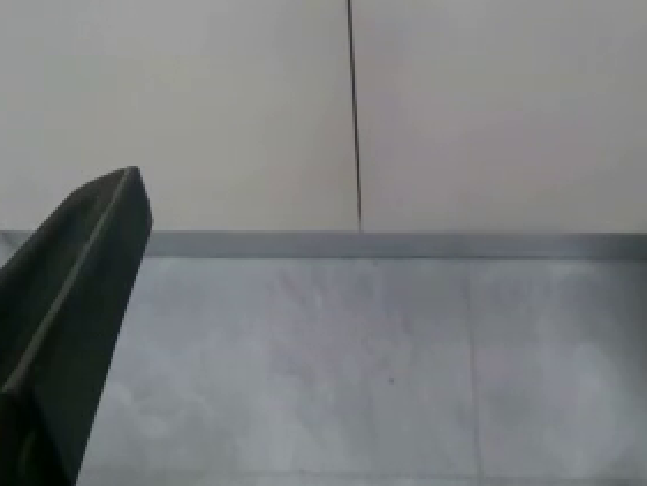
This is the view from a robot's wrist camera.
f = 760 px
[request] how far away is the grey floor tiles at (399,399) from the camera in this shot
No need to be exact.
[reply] 80 centimeters.
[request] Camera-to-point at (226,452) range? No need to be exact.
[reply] 78 centimeters.
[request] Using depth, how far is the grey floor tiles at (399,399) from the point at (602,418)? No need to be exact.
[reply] 21 centimeters.
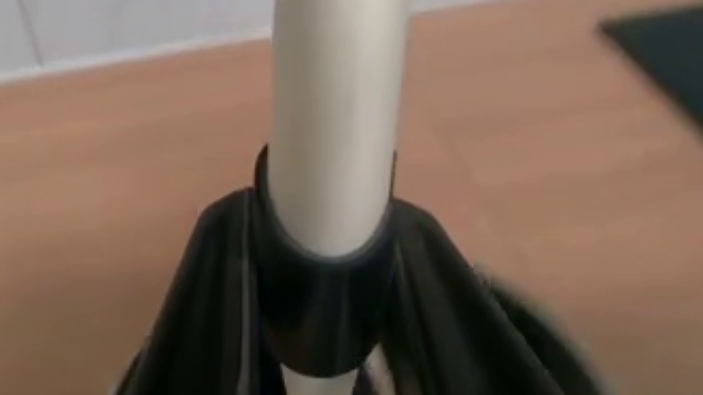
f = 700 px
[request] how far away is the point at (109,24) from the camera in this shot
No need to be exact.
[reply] 59 centimeters.
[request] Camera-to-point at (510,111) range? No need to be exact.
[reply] 57 centimeters.
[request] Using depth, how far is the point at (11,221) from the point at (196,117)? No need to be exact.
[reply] 17 centimeters.
